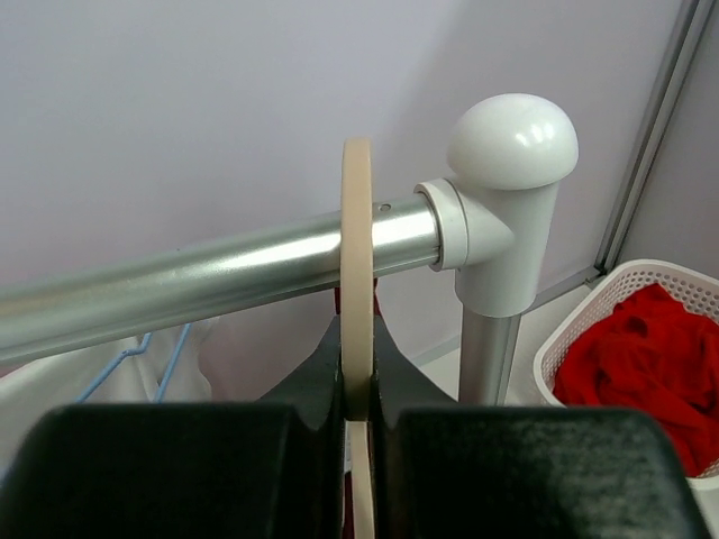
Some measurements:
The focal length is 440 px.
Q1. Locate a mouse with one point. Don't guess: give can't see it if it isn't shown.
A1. can't see it

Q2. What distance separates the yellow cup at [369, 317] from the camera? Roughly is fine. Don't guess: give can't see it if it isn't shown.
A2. can't see it

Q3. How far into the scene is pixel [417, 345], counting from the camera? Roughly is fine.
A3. approximately 72 cm

